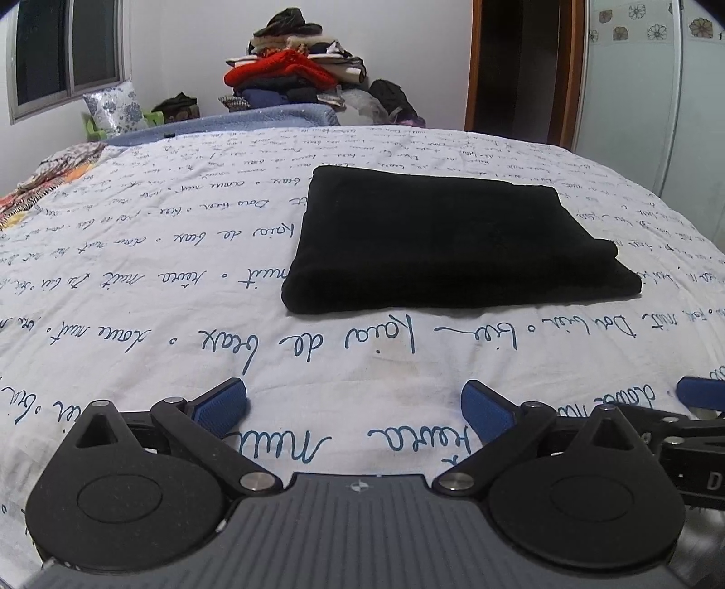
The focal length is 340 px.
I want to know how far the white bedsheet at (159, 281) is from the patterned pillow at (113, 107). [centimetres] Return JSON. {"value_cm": 247.1}
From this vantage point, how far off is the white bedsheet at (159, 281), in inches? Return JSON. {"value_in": 8.5}
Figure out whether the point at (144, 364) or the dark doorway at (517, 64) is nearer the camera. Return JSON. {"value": "point at (144, 364)"}
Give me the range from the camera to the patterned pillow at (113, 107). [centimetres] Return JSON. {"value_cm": 157.0}
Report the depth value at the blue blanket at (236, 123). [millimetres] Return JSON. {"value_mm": 1118}
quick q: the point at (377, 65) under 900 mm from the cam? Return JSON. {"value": false}
